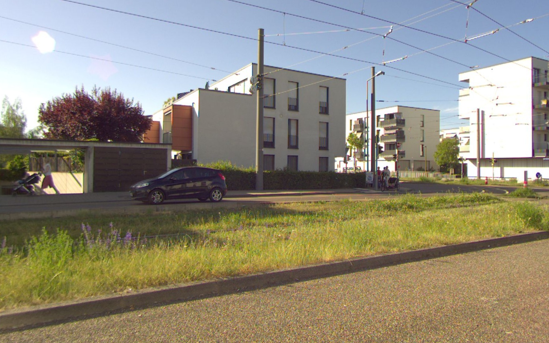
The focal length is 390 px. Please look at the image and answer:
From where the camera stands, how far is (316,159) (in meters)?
32.5

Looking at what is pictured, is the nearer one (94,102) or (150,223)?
(150,223)

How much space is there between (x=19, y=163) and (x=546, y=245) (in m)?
40.5

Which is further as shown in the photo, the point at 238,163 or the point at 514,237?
the point at 238,163

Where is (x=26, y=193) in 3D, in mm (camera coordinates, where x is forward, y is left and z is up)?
(17069, 11076, -963)

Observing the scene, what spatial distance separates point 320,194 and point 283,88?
13.4 metres

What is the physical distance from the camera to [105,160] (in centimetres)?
2024

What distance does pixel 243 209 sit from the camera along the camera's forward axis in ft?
41.0

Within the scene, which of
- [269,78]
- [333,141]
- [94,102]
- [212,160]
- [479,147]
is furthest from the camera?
[479,147]

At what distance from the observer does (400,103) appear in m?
75.8

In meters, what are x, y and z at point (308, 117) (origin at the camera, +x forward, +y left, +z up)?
(31.90, -2.76, 4.31)

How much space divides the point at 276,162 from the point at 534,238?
23.3m

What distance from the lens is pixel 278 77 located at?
99.4ft

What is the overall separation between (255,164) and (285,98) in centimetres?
826

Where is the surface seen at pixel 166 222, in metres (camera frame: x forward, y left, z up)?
(9.37, 2.64, -1.20)

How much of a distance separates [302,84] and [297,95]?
1021 mm

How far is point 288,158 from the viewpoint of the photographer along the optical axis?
3100cm

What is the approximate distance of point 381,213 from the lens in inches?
472

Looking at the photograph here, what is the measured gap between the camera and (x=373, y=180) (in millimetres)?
27815

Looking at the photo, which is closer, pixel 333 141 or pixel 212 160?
pixel 212 160

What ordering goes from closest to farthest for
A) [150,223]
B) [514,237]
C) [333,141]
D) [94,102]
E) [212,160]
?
[514,237] < [150,223] < [212,160] < [94,102] < [333,141]

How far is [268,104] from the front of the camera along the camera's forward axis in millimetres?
29984

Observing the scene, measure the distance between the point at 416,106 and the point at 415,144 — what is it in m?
7.38
